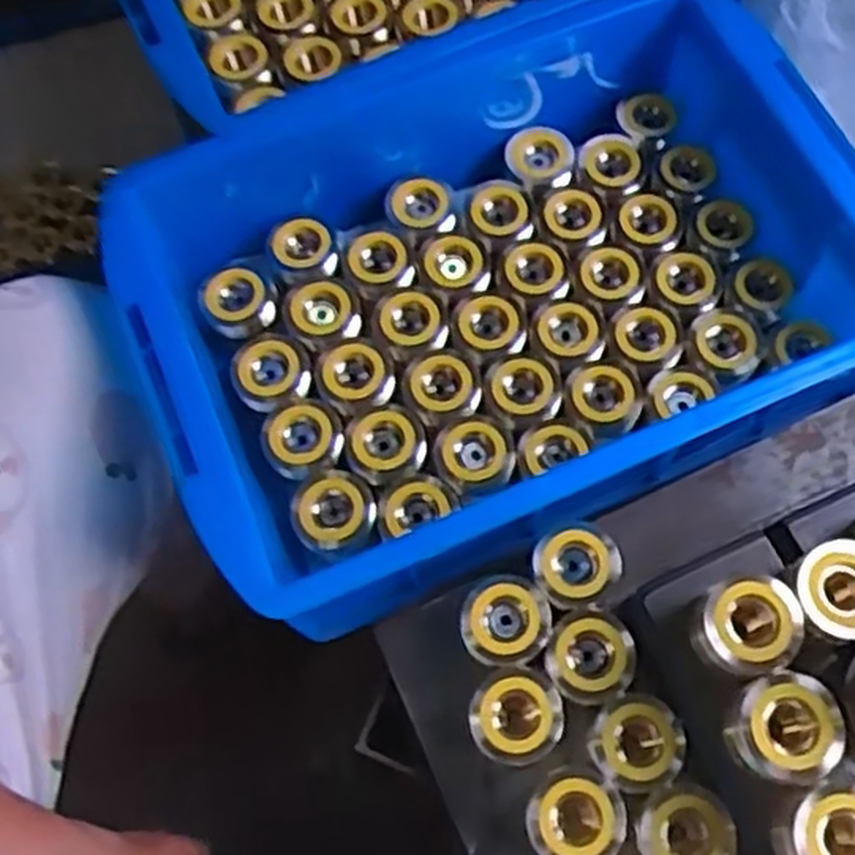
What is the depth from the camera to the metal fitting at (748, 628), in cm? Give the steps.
Edge pixels: (691, 629), (805, 628)
Actual size across the view: about 4.7 cm
Size in the image = sqrt((805 - 691)^2 + (629 - 628)^2) = 114 px
Focal length: about 930 px
Depth = focal length * actual size / size in the image = 930 * 4.7 / 114 = 38.3 cm
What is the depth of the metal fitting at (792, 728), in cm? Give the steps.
Edge pixels: (722, 732), (846, 731)
Actual size across the view: about 5.0 cm
Size in the image = sqrt((846 - 722)^2 + (732 - 731)^2) = 124 px
Depth = focal length * actual size / size in the image = 930 * 5.0 / 124 = 37.5 cm
